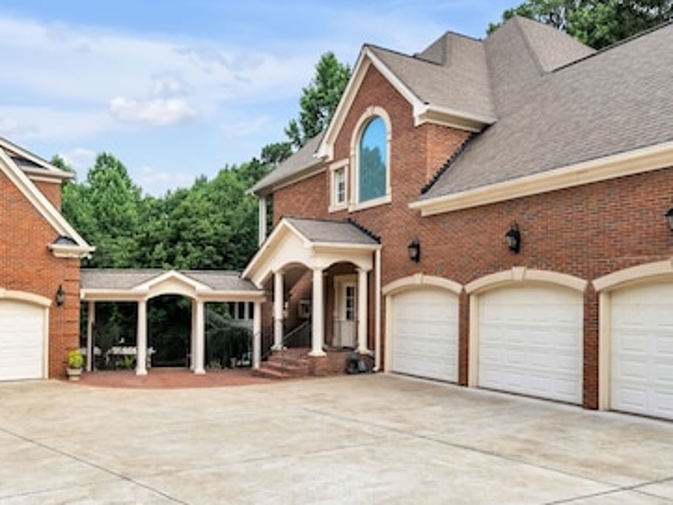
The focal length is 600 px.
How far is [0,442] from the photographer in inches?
290

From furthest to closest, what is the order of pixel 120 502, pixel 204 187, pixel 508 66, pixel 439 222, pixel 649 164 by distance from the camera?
pixel 204 187
pixel 508 66
pixel 439 222
pixel 649 164
pixel 120 502

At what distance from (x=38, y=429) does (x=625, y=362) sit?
9.54 meters

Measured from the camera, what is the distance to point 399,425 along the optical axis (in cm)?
915

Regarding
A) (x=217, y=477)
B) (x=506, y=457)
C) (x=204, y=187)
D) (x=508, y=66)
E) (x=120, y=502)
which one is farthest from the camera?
(x=204, y=187)

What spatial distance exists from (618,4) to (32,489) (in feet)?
86.3

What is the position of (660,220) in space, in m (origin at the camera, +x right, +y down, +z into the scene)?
(4.97, -0.46, 10.12)

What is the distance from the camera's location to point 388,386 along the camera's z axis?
13.4 metres

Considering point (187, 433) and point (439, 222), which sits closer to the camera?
point (187, 433)

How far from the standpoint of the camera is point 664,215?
1006 centimetres

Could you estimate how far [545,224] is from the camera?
39.4 ft

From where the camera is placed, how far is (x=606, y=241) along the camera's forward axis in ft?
35.7

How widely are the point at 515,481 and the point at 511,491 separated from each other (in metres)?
0.38

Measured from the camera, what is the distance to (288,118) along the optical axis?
36412mm

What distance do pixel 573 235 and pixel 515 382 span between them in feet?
10.5

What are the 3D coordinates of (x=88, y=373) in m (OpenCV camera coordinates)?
(-6.79, 3.31, 15.43)

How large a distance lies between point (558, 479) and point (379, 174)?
11.2 metres

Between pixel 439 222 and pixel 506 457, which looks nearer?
pixel 506 457

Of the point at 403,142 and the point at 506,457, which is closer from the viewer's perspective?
the point at 506,457

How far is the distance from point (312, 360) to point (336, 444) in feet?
24.1

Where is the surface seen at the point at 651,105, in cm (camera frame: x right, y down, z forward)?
(544, -255, 1151)

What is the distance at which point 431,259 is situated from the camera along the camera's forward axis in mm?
14552

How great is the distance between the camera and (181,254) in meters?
24.1
